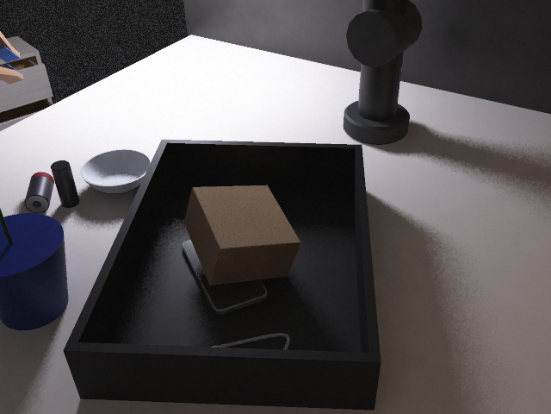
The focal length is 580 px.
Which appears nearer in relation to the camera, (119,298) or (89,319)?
(89,319)

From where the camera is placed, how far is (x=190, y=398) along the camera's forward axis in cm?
59.1

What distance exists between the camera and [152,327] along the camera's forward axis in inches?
26.60

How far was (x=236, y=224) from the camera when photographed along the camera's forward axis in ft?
2.28

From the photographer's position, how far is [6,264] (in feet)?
2.05

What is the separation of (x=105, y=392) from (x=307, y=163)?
435 millimetres

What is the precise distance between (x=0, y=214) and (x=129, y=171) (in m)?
0.33

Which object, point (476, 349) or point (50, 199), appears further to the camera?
point (50, 199)

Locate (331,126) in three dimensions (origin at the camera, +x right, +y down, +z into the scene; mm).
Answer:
(104, -148, 1060)

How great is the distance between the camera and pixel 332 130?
104.7 cm

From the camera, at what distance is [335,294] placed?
711 millimetres

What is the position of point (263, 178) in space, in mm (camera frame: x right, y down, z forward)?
(-19, -44, 895)

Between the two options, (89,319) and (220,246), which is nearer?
(89,319)

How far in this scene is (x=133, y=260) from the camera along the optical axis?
731 mm

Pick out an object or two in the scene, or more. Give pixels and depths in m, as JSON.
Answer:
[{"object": "battery", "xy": [39, 192], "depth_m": 0.848}, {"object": "box", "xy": [240, 234], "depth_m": 0.684}, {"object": "cylinder", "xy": [65, 184], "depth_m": 0.846}, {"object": "bowl", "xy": [115, 170], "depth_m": 0.940}]

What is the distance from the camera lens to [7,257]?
0.63 m

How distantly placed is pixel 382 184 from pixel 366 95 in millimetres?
172

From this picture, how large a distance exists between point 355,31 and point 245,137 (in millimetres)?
264
